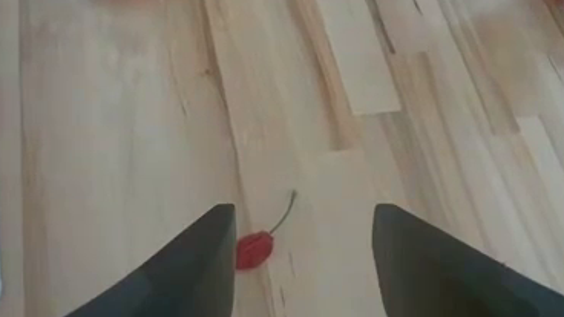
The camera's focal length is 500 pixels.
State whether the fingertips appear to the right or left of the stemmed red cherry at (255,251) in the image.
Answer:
right
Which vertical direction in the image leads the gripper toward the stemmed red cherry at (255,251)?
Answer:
down
